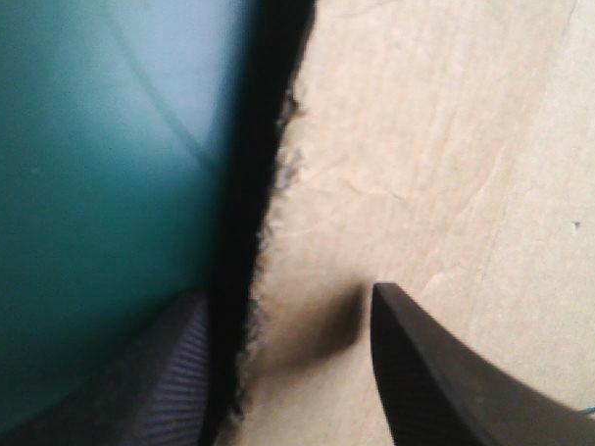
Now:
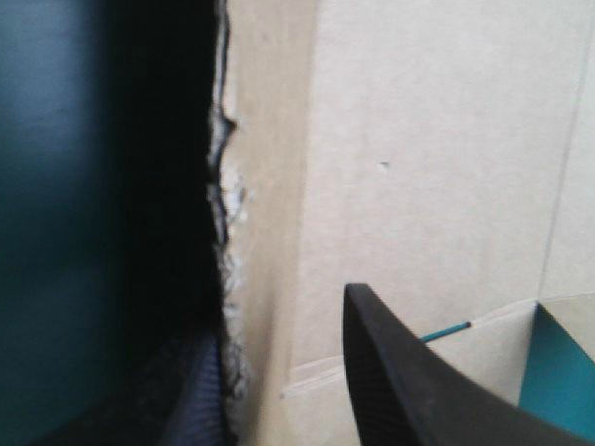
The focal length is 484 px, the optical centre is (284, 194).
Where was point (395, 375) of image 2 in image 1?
on the gripper
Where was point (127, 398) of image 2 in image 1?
on the gripper
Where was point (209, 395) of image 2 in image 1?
on the gripper
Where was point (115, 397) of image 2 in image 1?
on the gripper
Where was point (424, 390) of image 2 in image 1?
on the gripper
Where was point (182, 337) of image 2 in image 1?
on the gripper
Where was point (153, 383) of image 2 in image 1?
on the gripper
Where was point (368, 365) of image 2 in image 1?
on the gripper
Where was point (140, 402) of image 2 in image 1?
on the gripper
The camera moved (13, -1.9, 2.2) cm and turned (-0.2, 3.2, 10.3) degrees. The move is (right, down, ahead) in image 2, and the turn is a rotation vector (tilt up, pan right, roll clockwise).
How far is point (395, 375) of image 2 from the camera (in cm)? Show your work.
Same point in image 1: it moves with the camera, so can't triangulate
Depth by eye ≈ 7.7 cm
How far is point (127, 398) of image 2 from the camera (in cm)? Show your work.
Same point in image 1: it moves with the camera, so can't triangulate
Depth by eye ≈ 7.3 cm
